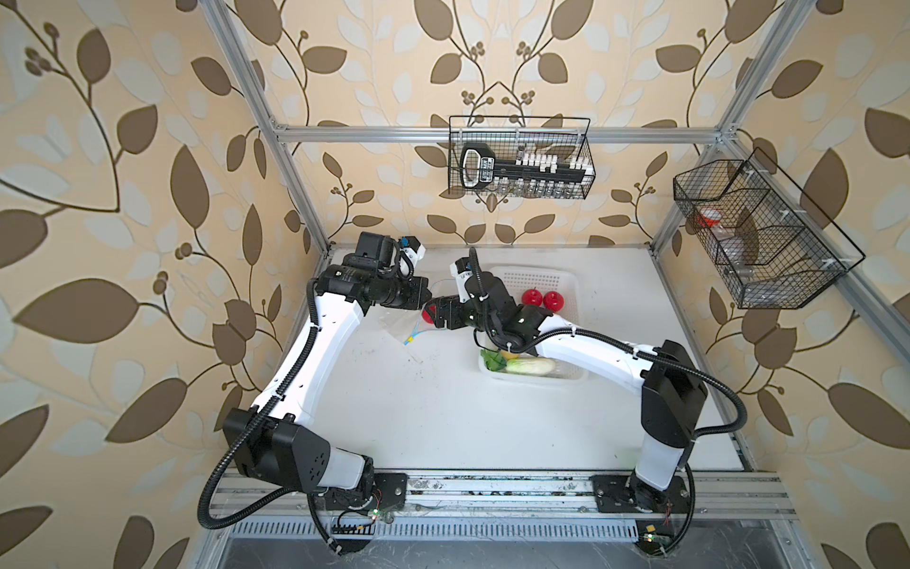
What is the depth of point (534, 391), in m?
0.895
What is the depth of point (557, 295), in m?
1.036
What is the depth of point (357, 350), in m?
0.973
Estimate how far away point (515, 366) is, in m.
0.887
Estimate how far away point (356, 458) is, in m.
0.638
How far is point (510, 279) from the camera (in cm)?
103.9
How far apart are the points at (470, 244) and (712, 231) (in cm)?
72.0
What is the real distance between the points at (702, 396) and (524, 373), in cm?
43.1
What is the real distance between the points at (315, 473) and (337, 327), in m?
0.191
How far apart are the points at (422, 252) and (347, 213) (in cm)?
55.9
